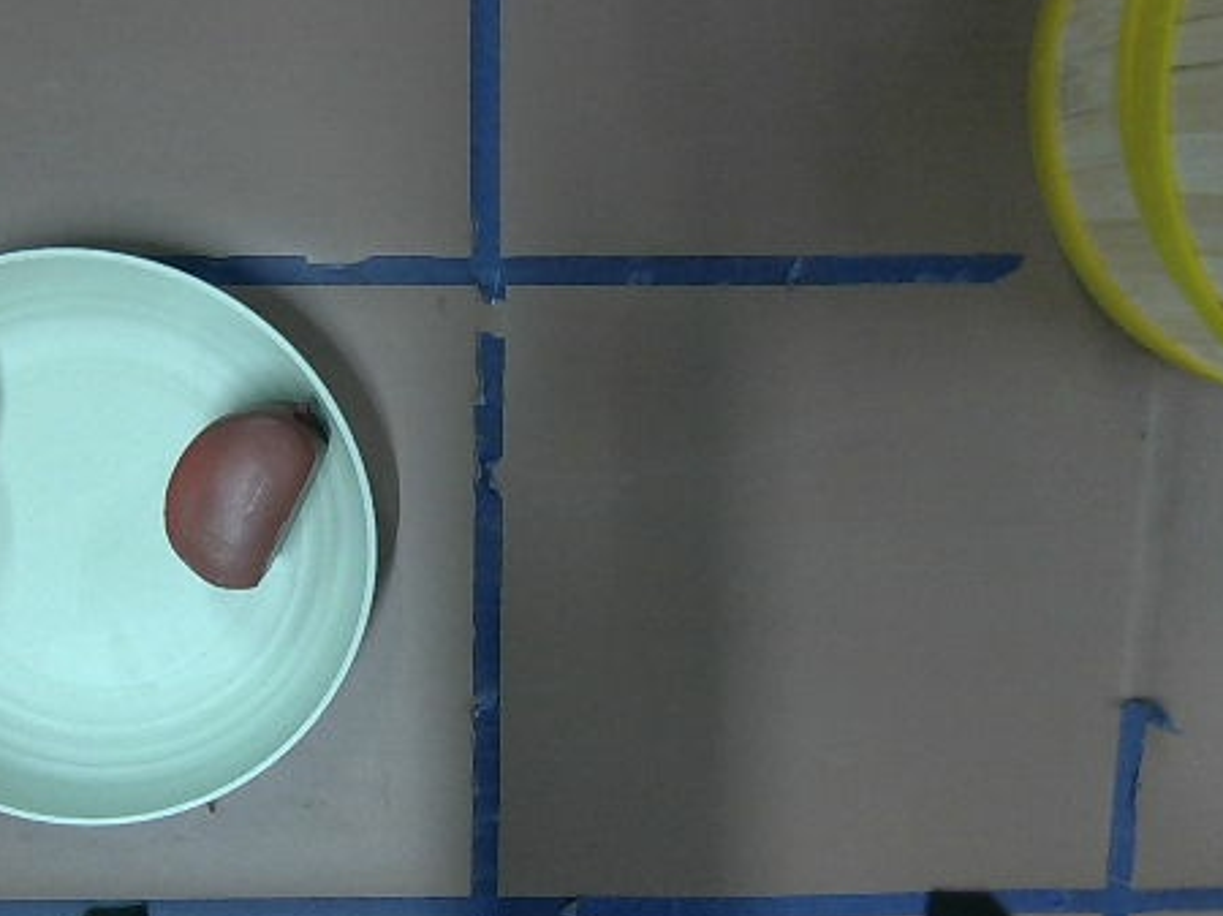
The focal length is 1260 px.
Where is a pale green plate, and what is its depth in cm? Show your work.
Position in the image: (52, 670)
Opposite edges: (80, 251), (80, 822)
Size in pixels = 822 - 251 = 571 px
Real size ≈ 19.6 cm
Distance = focal length × real size / size in pixels = 1260 × 19.6 / 571 = 43.3 cm
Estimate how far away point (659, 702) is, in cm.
46.3
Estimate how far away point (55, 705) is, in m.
0.45
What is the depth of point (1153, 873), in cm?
47.5
